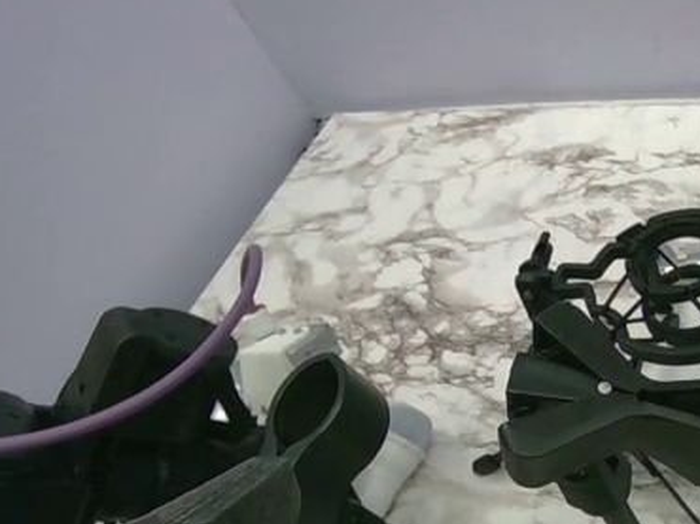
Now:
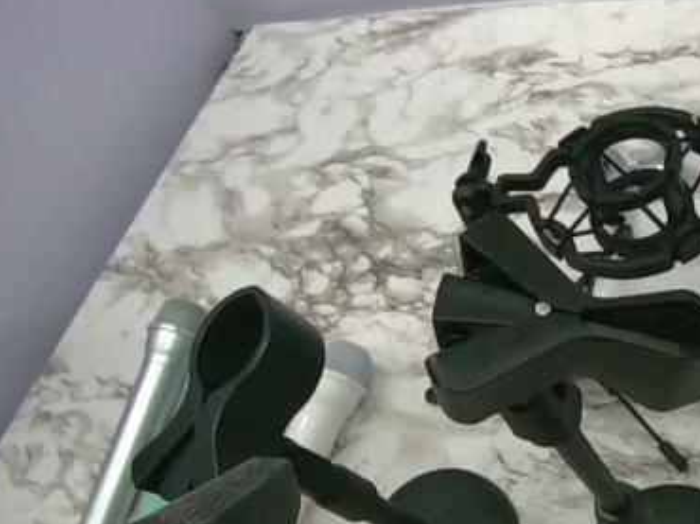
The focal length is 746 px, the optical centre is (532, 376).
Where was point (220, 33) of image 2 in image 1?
[301, 119]
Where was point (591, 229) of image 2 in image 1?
[643, 318]
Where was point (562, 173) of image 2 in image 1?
[619, 264]
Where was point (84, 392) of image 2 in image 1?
hidden
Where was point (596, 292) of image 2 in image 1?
[647, 375]
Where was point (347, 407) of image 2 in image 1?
[405, 470]
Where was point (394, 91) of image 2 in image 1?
[459, 179]
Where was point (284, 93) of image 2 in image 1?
[357, 176]
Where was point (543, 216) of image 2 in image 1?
[599, 303]
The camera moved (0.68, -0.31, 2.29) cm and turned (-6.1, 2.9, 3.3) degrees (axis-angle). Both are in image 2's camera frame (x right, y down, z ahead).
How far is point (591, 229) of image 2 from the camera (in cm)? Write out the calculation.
In image 1: (643, 318)
Lens distortion: small
Without the rotation = (643, 318) rotated by (6.1, -2.9, -3.3) degrees = (600, 232)
Shift in x = 600 − 591 = 9 px, too small to triangulate
Estimated depth ≈ 35.5 cm
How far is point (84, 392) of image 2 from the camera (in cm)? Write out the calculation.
In image 1: hidden, so can't triangulate
Estimated depth ≈ 70.4 cm
